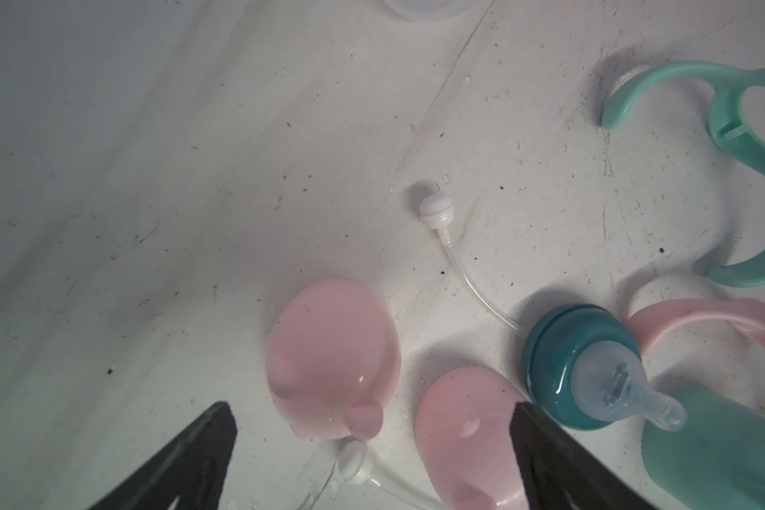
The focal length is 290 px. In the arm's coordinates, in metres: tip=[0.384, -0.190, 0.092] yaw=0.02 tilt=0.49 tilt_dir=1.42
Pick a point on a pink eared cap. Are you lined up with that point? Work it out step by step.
Pink eared cap: pixel (330, 358)
Going straight down, the gripper lands at: (372, 381)
Error right in the image ≈ -0.018 m
Error up in the image ≈ 0.011 m
Image right, in the arm's axes = (cos(yaw), sin(yaw)) = (cos(0.02), sin(0.02)) = (1.000, 0.020)
Image up, in the arm's axes = (-sin(yaw), cos(yaw)) = (-0.020, 1.000)
Move = error right × image right + error up × image up = -0.018 × (1.000, 0.020) + 0.011 × (-0.020, 1.000) = (-0.018, 0.011) m
New position = tip + move = (0.384, -0.190) + (-0.018, 0.011) = (0.366, -0.179) m
Distance to move = √((-0.018)² + 0.011²) = 0.021 m
Lined up (within 0.02 m)? 0.021 ≥ 0.02, so no
